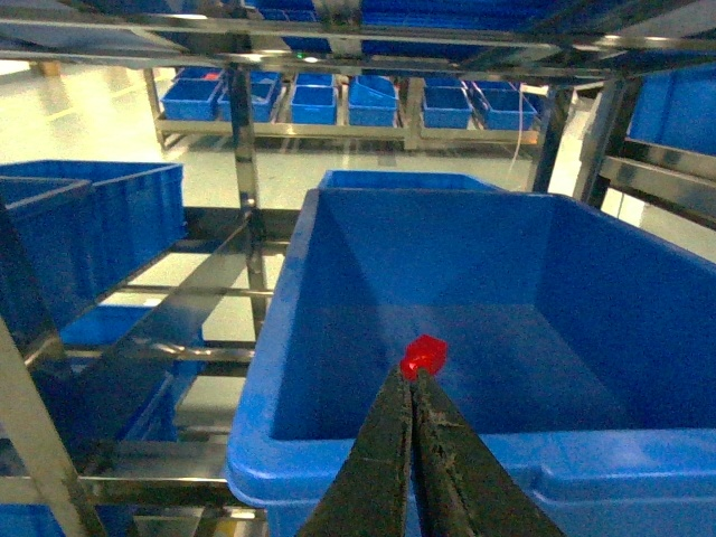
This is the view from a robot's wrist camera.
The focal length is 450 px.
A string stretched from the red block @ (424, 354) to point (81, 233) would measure 19.4 in.
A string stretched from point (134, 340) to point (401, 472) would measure 19.2 in.
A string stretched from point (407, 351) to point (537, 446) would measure 13.3 in.
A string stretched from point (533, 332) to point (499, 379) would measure 5.0 in.
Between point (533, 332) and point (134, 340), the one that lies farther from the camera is point (533, 332).
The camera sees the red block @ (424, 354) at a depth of 19.8 in.
